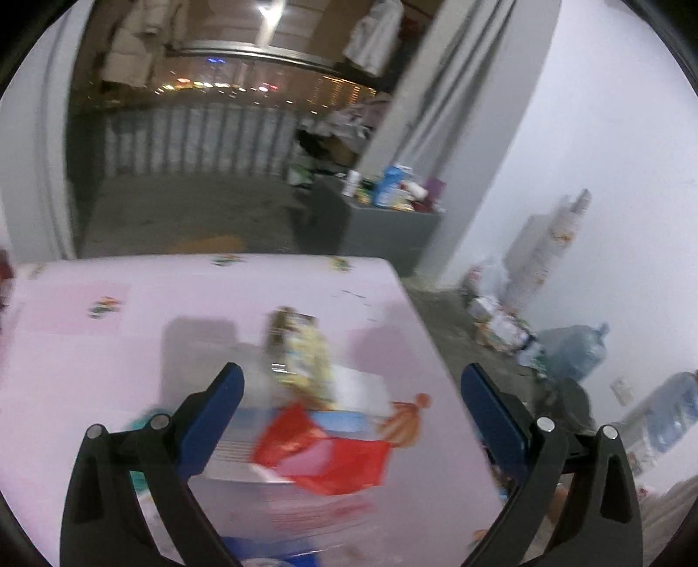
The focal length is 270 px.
Of the pink table at 131,349 and the red wrapper at 323,454, the shallower in depth is the red wrapper.
Seen from the camera, the yellowish snack packet at 301,353 lies at a depth of 22.7 cm.
Of the two, the blue-and-white box at 340,421 and point 554,302, the one nearest the camera is the blue-and-white box at 340,421.
The real-world distance between point 490,177 and the pink table at 131,349 is approximately 132.6 cm.
With point 142,342 set to zero depth, point 556,248 sits at 85.2 cm.
